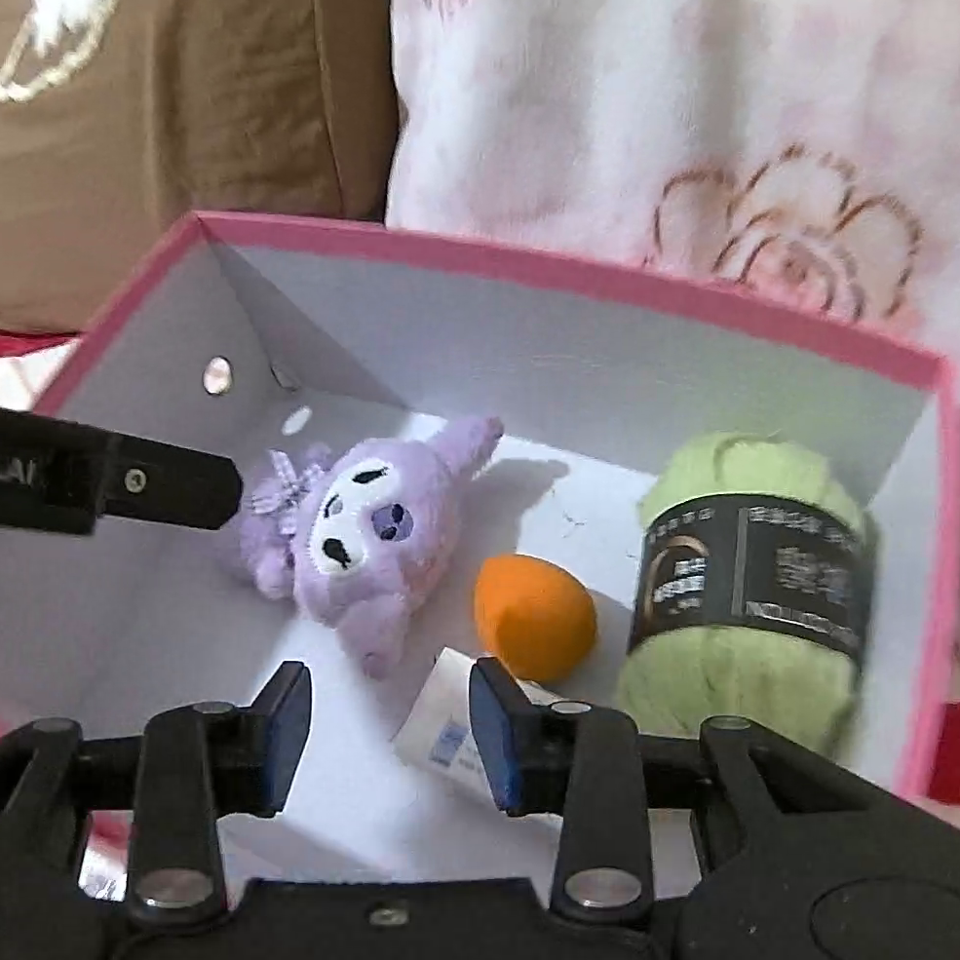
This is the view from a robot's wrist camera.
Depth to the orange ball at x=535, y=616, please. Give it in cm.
about 23.3 cm
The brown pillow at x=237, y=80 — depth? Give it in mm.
about 282 mm
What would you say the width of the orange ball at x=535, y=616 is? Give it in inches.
about 1.6 in
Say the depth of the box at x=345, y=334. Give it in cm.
about 29.5 cm
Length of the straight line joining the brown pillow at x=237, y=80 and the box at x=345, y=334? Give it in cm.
about 13.3 cm
